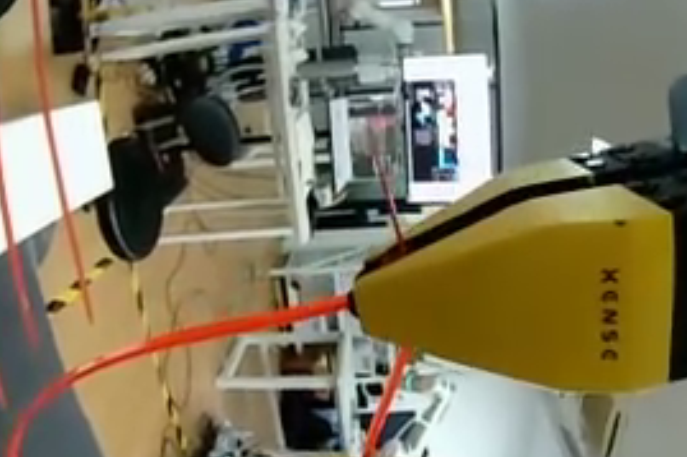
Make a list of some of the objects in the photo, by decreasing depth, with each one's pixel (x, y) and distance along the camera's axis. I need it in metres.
white desk: [358, 368], 4.875 m
computer monitor: [445, 98], 2.133 m
black office chair: [131, 215], 1.274 m

